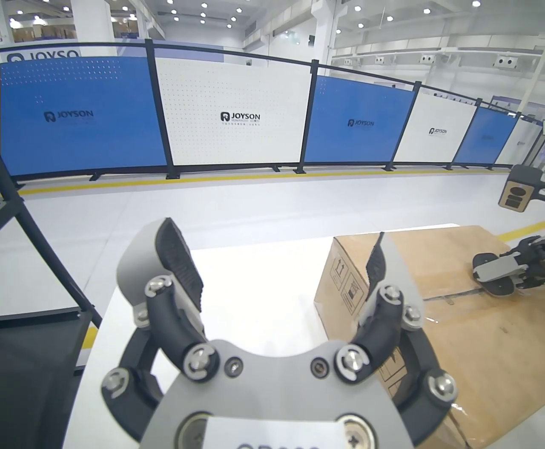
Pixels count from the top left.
Next, the distance between the box lid seen at [446, 263] and the surface at [432, 121].
Answer: 3.47 m
What's the distance between the surface at [430, 158] and the surface at [412, 124]?
Answer: 0.80 m
camera to the box lid seen at [446, 263] distance pls
Answer: 0.26 m
